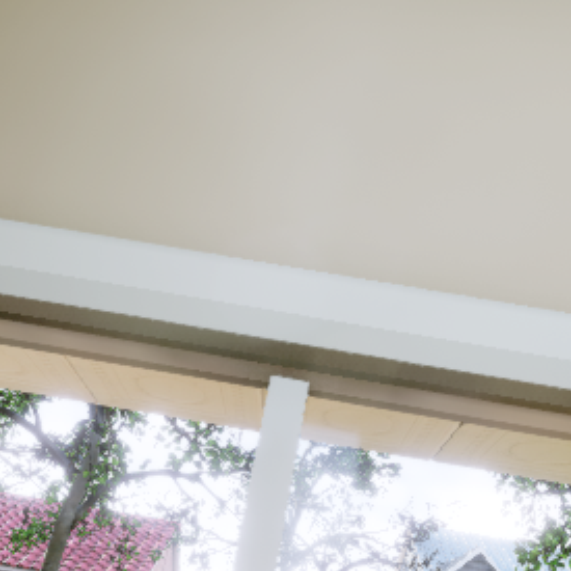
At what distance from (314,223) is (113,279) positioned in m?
0.27

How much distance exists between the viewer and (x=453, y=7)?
1.12 m

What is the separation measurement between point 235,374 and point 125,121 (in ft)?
1.33

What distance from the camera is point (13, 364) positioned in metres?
3.61

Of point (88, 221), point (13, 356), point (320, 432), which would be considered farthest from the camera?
point (320, 432)

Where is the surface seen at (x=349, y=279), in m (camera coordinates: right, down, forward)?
(0.08, 0.00, 0.85)

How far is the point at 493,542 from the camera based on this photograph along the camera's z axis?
33.4 metres

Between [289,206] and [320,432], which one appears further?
[320,432]

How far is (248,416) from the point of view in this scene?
3691mm

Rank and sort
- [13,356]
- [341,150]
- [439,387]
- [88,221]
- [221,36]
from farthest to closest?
[13,356] → [221,36] → [341,150] → [88,221] → [439,387]

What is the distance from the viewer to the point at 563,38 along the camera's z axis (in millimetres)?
1093

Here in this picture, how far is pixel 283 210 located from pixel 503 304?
1.04 feet

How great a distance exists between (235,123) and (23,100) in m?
0.31

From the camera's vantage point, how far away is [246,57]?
106 cm

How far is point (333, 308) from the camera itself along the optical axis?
829 mm

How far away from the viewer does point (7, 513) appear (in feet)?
93.9

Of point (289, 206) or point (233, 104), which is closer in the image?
point (289, 206)

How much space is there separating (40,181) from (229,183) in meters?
0.25

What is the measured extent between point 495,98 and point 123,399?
3203 mm

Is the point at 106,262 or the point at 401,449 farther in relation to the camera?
the point at 401,449

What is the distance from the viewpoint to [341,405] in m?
3.29

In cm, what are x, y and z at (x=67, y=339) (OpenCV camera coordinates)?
(-28, 7, 87)

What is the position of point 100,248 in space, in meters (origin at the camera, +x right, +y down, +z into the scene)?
(-0.23, -0.04, 0.87)
